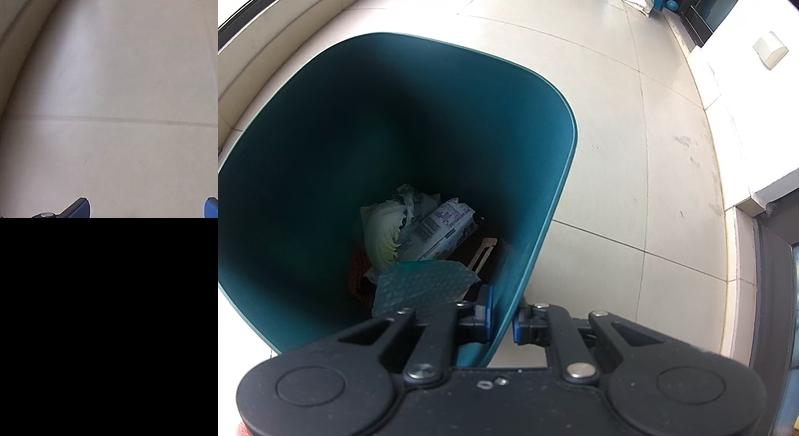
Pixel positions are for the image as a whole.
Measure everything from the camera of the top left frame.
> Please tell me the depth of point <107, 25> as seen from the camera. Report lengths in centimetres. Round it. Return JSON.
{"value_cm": 63}
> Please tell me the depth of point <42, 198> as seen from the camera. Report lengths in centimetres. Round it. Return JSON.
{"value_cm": 38}
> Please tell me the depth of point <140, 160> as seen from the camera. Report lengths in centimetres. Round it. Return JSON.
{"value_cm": 40}
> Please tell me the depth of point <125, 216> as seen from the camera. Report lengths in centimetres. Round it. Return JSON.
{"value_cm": 34}
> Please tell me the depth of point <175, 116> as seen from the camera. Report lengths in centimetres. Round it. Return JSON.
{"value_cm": 44}
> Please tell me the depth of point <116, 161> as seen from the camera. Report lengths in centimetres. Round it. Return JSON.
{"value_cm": 40}
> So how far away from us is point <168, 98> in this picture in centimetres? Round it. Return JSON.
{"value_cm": 47}
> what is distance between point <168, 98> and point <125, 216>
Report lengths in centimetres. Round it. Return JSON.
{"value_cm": 25}
